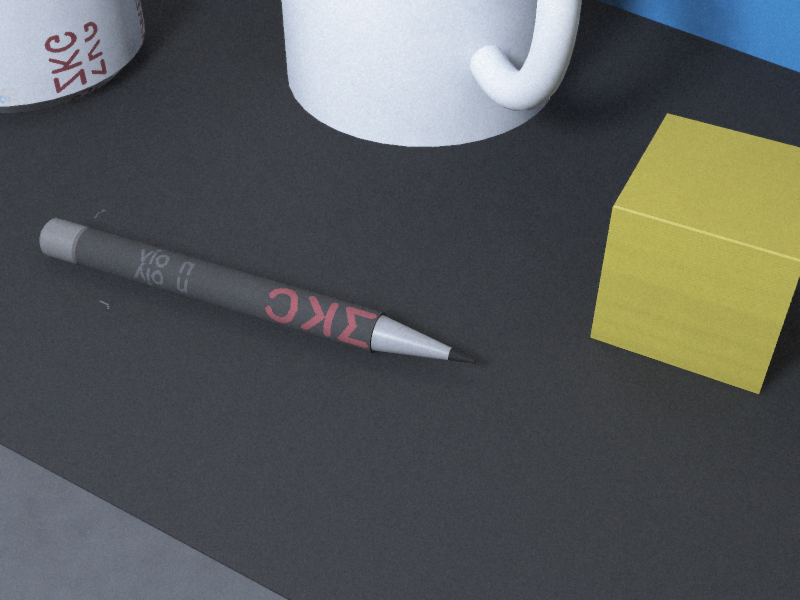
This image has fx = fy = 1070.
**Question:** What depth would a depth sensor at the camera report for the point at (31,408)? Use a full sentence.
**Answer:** The point at (31,408) sits 22.9 centimetres from the camera.

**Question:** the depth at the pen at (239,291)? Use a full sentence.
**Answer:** The range from the camera to the pen at (239,291) is 24.3 centimetres.

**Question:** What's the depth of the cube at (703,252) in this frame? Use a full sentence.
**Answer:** Along the camera's viewing axis, the cube at (703,252) is 21.5 centimetres out.

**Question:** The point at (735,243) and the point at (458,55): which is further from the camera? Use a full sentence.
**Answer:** Depth comparison of the point at (735,243) and the point at (458,55): the farther is the point at (458,55).

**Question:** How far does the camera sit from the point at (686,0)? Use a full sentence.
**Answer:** Looking through the camera, the point at (686,0) is about 34.0 centimetres away.

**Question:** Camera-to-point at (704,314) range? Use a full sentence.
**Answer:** Looking through the camera, the point at (704,314) is about 22.4 centimetres away.

